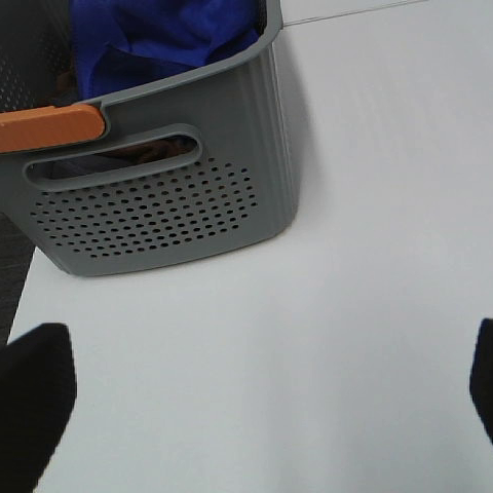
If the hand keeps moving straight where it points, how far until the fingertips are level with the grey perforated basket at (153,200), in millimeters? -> 264 mm
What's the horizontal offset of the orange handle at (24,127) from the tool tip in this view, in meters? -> 0.147 m to the left
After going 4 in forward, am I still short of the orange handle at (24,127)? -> Yes
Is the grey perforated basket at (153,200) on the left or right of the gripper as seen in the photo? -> Left
